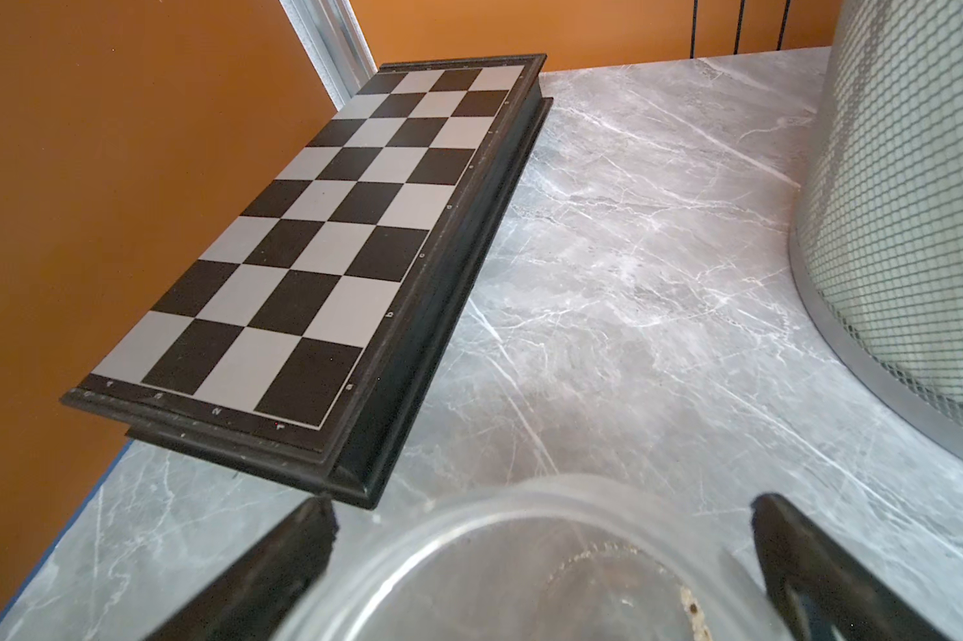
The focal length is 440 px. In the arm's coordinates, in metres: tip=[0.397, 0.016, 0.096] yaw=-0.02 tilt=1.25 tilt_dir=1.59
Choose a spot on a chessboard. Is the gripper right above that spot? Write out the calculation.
Chessboard: pixel (314, 241)
Going straight down, the gripper lands at: (581, 598)
Error right in the picture ≈ -0.141 m
Error up in the picture ≈ 0.157 m
Picture right, in the arm's axes = (cos(yaw), sin(yaw)) = (cos(-0.02), sin(-0.02)) = (1.000, -0.020)
Picture up, in the arm's axes = (-sin(yaw), cos(yaw)) = (0.020, 1.000)
Move = error right × picture right + error up × picture up = -0.141 × (1.000, -0.020) + 0.157 × (0.020, 1.000) = (-0.138, 0.160) m
New position = tip + move = (0.397, 0.016) + (-0.138, 0.160) = (0.259, 0.176) m
Length of the move = √((-0.138)² + 0.160²) = 0.211 m
Lined up (within 0.02 m)? 0.211 ≥ 0.02, so no
